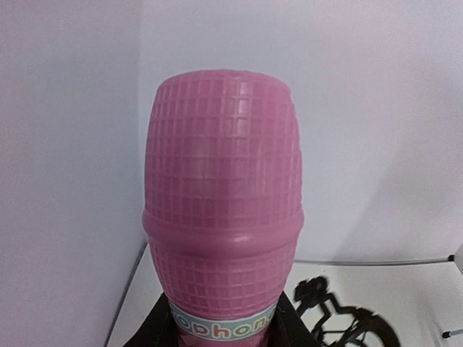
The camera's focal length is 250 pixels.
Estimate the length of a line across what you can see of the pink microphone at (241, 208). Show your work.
Actual span ≈ 4.5 cm
Opposite edges: (145, 208), (301, 208)
Span in the image = 301 - 145 = 156 px
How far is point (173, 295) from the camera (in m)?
0.066
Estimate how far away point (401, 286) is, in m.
0.542
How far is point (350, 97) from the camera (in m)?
0.425
